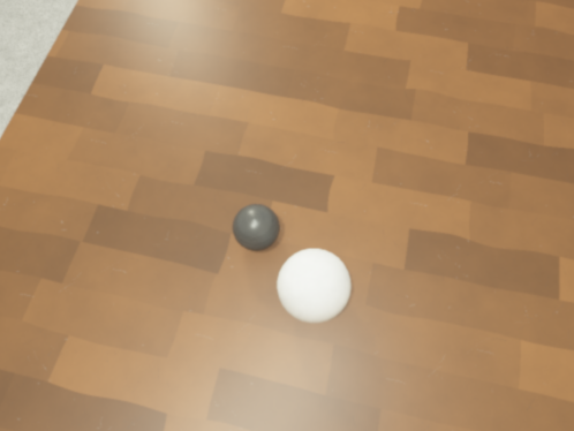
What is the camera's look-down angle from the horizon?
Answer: 66°.
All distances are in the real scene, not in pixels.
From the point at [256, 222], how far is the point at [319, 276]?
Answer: 7 centimeters.
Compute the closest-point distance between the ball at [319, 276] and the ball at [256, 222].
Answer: 2 centimeters.
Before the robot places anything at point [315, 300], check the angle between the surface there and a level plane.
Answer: 37°.
